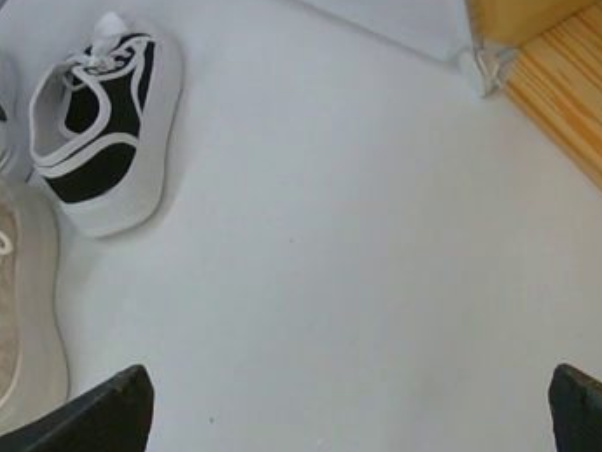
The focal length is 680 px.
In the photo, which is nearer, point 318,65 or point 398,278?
point 398,278

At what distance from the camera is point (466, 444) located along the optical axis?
0.362 meters

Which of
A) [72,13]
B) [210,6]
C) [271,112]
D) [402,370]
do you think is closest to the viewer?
[402,370]

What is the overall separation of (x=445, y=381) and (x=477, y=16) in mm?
242

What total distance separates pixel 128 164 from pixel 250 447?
0.245m

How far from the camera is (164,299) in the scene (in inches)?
20.14

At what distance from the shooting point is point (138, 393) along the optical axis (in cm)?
14.2

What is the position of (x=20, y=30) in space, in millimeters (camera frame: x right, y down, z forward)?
(-317, -220, 820)

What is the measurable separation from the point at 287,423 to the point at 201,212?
0.197 meters

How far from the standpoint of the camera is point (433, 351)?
1.312ft

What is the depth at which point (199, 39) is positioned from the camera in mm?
669

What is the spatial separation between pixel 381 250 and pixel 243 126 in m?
0.186

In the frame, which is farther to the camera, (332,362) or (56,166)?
(56,166)

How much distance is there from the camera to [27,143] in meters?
0.690

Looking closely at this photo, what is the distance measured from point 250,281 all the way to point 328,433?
0.132m

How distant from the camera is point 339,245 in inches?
18.58

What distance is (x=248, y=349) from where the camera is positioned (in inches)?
17.96

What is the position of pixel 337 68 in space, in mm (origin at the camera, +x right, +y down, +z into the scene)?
(31, -127, 568)

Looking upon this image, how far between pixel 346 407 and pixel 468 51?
0.259 m

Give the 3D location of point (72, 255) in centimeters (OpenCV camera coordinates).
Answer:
(-18.8, 2.6, 57.9)

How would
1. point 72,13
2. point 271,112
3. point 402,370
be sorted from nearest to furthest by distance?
1. point 402,370
2. point 271,112
3. point 72,13

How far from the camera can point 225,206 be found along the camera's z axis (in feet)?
1.761

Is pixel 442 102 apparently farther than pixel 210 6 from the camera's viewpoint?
No
